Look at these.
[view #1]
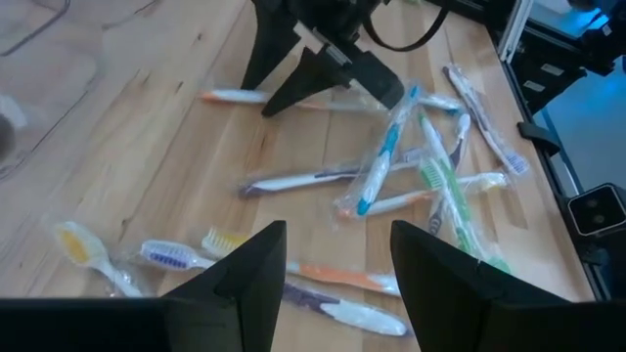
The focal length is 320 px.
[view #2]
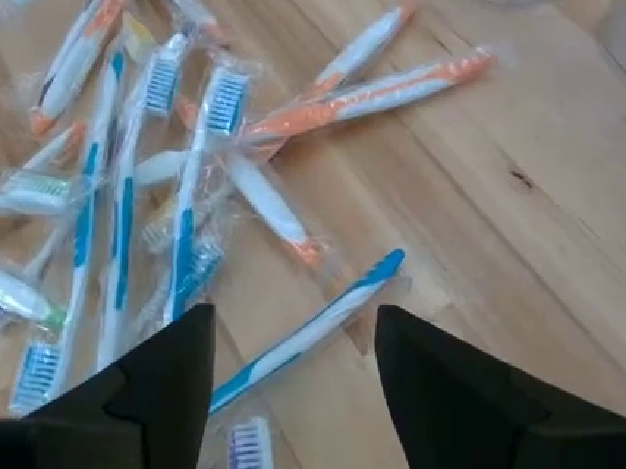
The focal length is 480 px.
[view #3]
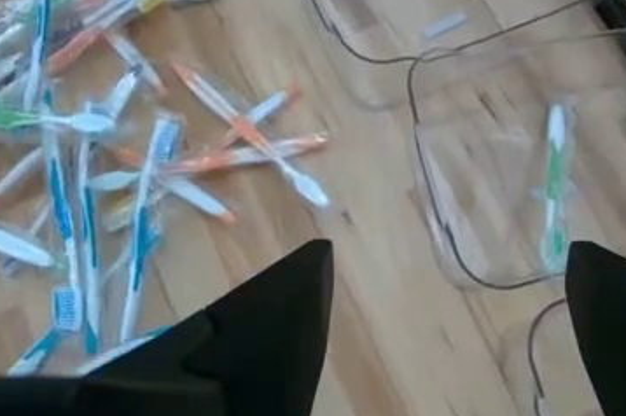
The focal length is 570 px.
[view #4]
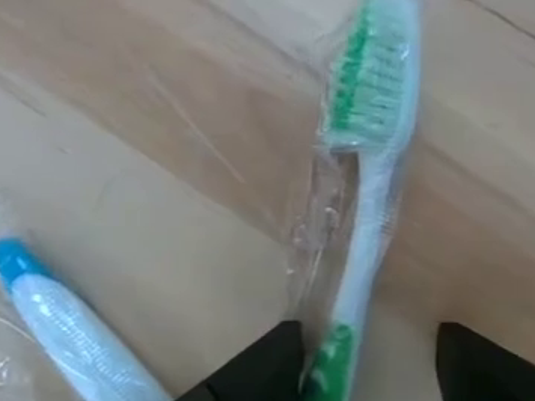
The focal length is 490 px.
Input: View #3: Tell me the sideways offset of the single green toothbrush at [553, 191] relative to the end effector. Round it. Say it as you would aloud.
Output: Right twelve centimetres
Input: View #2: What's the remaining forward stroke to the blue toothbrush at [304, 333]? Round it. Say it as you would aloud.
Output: Seven centimetres
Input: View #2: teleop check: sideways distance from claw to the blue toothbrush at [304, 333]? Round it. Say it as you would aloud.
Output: Right one centimetre
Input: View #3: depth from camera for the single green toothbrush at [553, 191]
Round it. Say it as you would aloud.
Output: Forty-eight centimetres
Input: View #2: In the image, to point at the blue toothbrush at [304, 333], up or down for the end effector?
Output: Down
